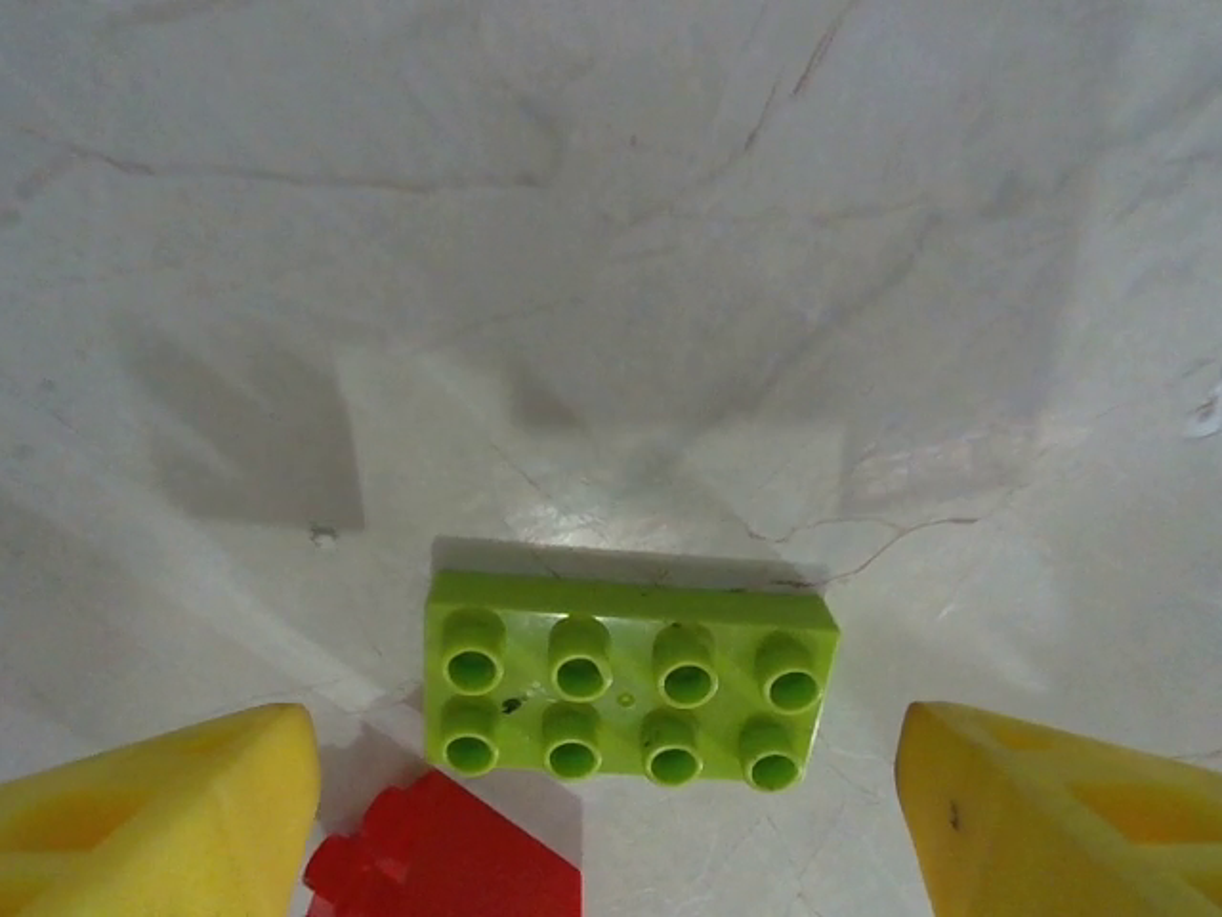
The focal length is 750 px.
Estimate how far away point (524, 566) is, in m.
0.120
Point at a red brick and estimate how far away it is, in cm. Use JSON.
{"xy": [443, 864], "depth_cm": 12.2}
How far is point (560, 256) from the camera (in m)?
0.102
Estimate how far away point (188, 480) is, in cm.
11.3
